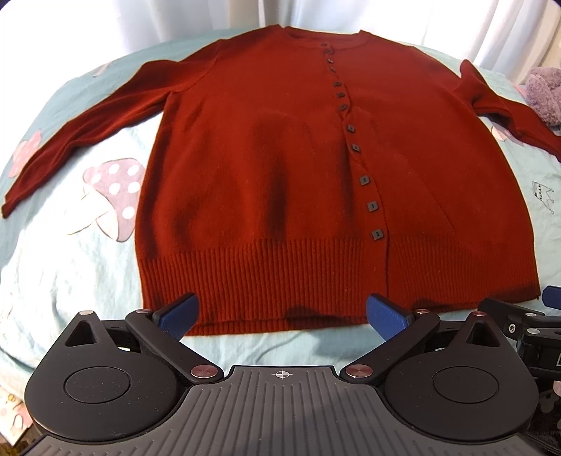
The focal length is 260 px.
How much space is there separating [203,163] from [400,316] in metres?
0.251

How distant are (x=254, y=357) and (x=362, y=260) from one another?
120 millimetres

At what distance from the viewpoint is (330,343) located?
19.4 cm

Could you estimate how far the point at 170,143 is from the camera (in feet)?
0.981

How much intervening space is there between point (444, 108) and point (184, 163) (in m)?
0.360

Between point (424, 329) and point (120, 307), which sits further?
point (120, 307)

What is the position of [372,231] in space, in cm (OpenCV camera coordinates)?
(8.1, -0.1, 22.6)

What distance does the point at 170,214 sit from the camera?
0.250 meters

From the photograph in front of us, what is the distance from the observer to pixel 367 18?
43.2 centimetres

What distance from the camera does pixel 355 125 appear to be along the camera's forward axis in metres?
0.284

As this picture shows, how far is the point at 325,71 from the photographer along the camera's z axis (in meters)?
0.346

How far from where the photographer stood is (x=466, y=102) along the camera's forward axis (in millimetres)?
294

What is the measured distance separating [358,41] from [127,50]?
57.1 centimetres

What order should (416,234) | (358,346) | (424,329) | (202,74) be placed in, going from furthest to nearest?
1. (202,74)
2. (416,234)
3. (358,346)
4. (424,329)

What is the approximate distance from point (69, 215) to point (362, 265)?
1.113 ft

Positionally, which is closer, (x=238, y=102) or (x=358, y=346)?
(x=358, y=346)

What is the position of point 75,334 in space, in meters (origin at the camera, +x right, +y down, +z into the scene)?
(-0.074, 0.036, 0.068)

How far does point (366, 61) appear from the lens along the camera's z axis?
1.186 ft

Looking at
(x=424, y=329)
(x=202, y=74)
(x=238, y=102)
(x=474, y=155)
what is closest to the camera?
(x=424, y=329)

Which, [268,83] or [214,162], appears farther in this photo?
[268,83]

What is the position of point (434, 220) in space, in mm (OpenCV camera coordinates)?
(146, -12, 223)

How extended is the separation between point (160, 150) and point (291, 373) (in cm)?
30.6

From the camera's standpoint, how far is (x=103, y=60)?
0.486 metres
